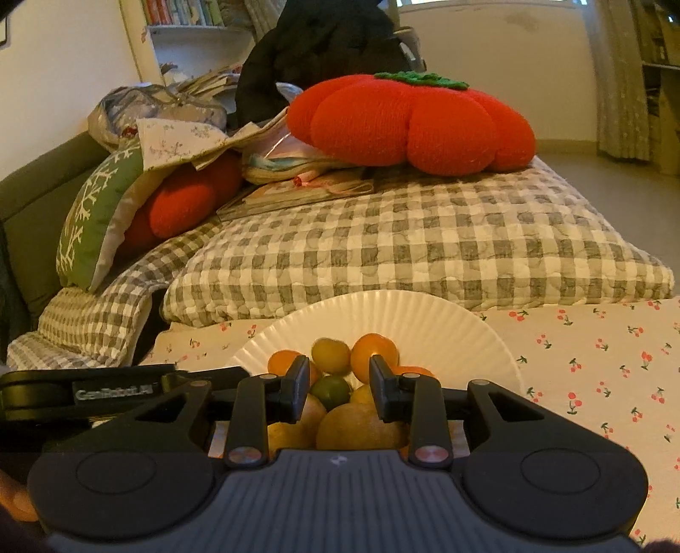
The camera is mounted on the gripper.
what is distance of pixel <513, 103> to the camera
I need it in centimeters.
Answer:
155.8 centimeters
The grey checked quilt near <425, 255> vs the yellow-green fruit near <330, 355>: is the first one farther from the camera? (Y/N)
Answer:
Y
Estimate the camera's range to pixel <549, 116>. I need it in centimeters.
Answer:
150.2 centimeters
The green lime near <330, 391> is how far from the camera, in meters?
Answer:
0.200 meters
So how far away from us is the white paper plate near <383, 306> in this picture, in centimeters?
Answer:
24.5 centimeters
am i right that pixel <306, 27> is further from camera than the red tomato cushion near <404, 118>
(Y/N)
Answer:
Y
